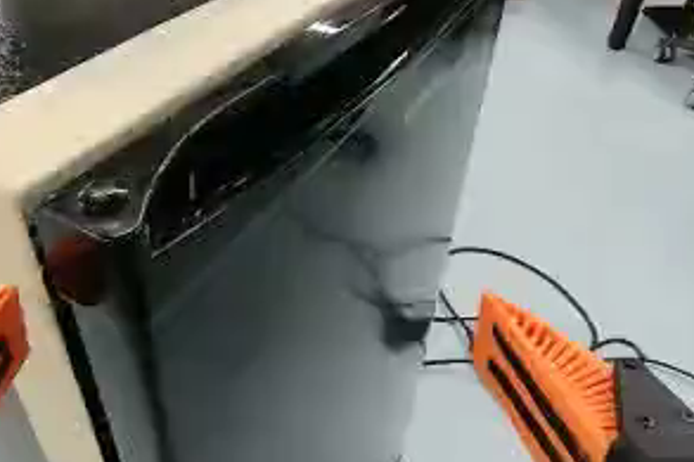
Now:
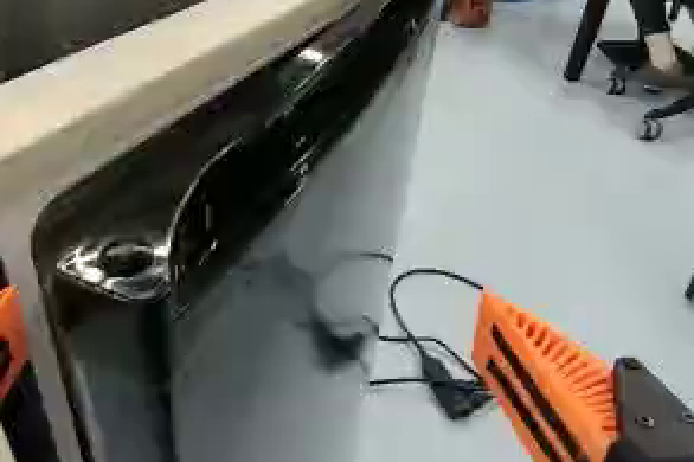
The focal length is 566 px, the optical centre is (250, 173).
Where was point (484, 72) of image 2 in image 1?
[522, 43]
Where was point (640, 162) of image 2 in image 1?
[690, 134]
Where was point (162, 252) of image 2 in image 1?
moved
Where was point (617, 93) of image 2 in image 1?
[664, 61]
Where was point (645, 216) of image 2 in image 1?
out of view
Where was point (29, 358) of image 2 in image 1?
moved
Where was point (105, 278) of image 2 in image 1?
moved
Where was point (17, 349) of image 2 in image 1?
on the gripper
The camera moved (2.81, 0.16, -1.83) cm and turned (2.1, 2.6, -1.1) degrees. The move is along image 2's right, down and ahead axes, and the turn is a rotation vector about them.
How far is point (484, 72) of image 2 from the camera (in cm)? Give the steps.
Same point in image 1: (522, 43)
Lens distortion: small
Corrected for the turn = (522, 43) rotated by (-2.1, -2.6, 1.1) degrees = (491, 72)
Disparity in x = 491 - 484 = 7 px, too small to triangulate
Depth ≈ 241.3 cm
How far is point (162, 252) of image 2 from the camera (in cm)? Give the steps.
Same point in image 1: it moved, so can't triangulate
Depth ≈ 18.5 cm
